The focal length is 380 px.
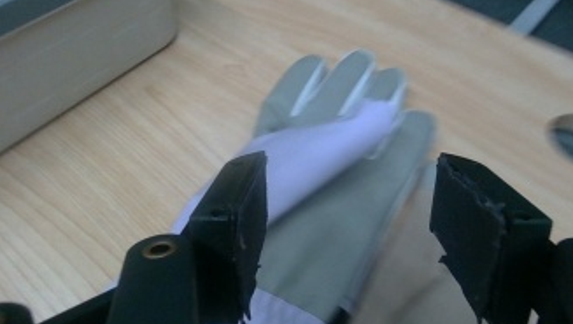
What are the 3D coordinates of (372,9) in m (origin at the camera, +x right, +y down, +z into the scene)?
(0.079, -0.140, 0.346)

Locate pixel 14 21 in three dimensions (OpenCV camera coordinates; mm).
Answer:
(-150, -78, 221)

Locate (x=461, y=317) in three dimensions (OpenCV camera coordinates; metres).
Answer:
(0.084, 0.075, 0.176)

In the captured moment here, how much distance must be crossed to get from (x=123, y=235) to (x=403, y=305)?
164mm

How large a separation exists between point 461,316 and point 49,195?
0.817 feet

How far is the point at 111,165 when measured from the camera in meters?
0.260

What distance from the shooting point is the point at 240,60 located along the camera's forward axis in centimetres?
31.3

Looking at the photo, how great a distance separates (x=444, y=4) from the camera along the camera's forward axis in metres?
0.349

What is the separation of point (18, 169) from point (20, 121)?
3.1 centimetres

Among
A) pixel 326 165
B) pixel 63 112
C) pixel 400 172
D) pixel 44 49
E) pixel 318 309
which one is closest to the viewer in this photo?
pixel 318 309

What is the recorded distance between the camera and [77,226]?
9.27 inches

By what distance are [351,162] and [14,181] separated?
215 millimetres

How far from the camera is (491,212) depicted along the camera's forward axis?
71 mm

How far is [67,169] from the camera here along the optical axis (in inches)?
10.21

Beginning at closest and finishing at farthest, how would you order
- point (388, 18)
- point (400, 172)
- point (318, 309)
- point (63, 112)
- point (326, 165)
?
point (318, 309), point (326, 165), point (400, 172), point (63, 112), point (388, 18)

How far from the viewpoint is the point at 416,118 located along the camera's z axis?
9.67 inches

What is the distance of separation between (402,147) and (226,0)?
0.228 metres

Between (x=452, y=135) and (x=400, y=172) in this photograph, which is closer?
(x=400, y=172)

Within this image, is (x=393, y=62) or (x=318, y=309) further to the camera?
(x=393, y=62)

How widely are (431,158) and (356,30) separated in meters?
0.141

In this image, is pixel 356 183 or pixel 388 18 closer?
pixel 356 183

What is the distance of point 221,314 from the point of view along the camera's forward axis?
0.077 metres

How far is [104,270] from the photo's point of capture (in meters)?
0.220
